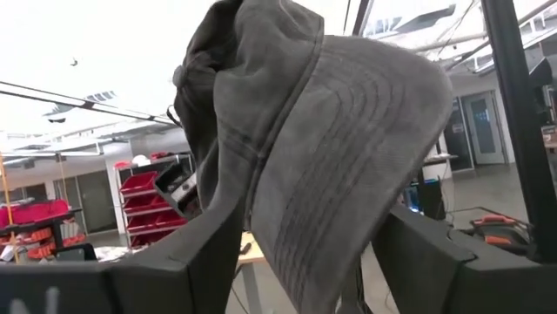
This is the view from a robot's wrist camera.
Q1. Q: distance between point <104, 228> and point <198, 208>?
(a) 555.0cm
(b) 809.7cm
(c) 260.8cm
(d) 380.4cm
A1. (a) 555.0cm

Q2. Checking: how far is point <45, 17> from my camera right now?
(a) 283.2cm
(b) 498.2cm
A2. (a) 283.2cm

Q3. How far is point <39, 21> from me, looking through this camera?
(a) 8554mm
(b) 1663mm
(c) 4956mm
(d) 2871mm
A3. (d) 2871mm

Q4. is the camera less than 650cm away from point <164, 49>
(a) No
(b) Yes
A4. (b) Yes

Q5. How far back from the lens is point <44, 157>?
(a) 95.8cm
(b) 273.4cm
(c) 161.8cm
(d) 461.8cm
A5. (d) 461.8cm

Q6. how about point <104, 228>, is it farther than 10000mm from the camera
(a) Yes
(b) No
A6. (b) No

